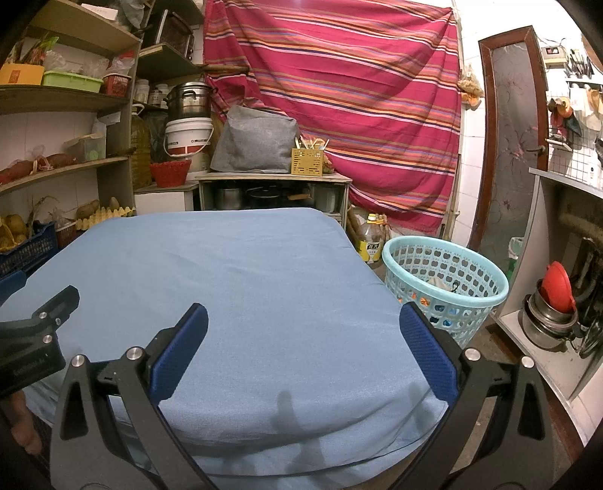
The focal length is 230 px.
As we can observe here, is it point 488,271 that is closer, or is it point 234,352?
point 234,352

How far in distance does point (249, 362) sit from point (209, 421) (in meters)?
0.07

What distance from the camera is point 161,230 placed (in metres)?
0.49

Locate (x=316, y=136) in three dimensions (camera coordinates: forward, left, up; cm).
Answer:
(136.8, -9.8, 65.8)

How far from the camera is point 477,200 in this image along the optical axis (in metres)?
1.43

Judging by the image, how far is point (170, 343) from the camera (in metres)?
0.07

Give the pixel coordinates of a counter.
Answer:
(516, 322)

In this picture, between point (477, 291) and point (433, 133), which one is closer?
point (477, 291)

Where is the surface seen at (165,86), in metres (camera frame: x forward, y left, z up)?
(1.116, 0.919, 1.038)

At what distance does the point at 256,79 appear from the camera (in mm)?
1221

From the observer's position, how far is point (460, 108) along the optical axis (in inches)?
50.02

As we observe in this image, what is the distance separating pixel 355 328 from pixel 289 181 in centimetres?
108.8

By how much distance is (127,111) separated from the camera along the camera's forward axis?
30.17 inches

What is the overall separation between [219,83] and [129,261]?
4.579 feet

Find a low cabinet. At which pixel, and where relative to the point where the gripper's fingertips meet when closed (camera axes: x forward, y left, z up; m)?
[271,189], offset (1.090, 0.158, 0.311)

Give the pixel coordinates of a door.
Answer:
[513,132]

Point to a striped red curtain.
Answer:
(358, 94)

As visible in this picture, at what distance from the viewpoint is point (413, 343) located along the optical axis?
0.09 metres

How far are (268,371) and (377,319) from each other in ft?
0.46

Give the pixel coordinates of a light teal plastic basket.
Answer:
(445, 287)

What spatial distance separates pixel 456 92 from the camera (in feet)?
3.96
